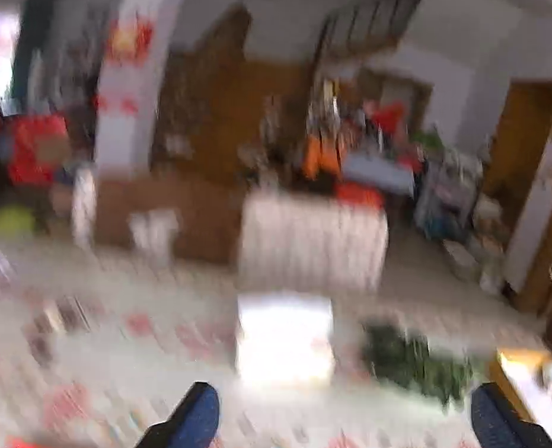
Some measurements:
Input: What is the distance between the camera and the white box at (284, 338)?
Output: Around 49.6 cm
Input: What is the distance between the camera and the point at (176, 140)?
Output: Around 350.8 cm
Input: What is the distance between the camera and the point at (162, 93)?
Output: Around 314.0 cm
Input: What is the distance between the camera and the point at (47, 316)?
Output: Around 51.2 cm
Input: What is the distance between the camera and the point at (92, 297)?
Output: Around 61.0 cm
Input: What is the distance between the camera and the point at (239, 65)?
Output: Around 409.0 cm
